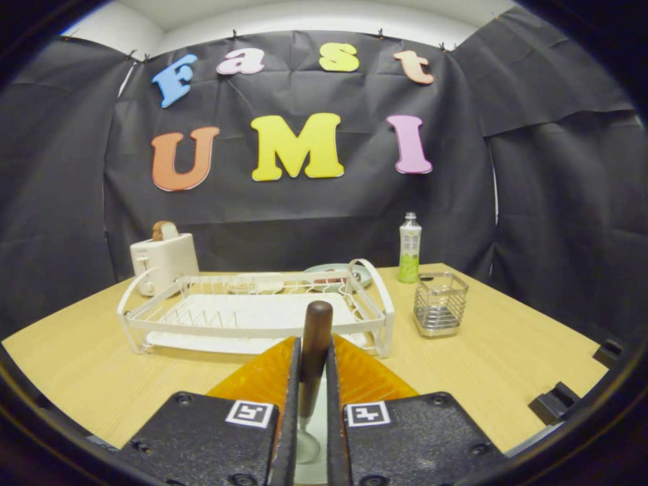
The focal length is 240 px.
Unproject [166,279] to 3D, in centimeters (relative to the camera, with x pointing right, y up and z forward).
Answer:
(-39.6, -10.5, 51.1)

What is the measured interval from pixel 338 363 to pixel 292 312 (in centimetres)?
36.7

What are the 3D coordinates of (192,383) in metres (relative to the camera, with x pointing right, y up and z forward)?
(-0.163, -0.203, 0.220)

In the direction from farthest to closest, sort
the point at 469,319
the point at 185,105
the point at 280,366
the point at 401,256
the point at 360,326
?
the point at 185,105
the point at 401,256
the point at 469,319
the point at 360,326
the point at 280,366

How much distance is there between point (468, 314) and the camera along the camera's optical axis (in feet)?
1.325

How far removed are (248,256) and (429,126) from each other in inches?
37.94

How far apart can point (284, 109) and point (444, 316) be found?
94.4 cm

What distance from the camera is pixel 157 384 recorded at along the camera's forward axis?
19.6 centimetres

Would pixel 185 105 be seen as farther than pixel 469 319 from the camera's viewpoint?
Yes

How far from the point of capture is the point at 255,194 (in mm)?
850

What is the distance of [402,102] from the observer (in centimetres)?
84.1

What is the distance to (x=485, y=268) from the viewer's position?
92.6 cm

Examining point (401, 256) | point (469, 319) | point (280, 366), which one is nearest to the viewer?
point (280, 366)

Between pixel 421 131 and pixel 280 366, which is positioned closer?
pixel 280 366

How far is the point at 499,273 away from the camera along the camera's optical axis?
0.874 meters

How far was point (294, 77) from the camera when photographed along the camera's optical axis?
2.604 ft

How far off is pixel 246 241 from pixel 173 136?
0.613m

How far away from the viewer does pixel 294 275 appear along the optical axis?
0.557m

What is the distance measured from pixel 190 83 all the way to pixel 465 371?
1.395 meters

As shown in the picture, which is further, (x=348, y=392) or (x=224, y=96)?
(x=224, y=96)

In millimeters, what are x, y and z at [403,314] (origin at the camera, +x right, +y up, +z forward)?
(158, -162, 444)

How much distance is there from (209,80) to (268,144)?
517 millimetres

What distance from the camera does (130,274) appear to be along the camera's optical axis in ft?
2.686
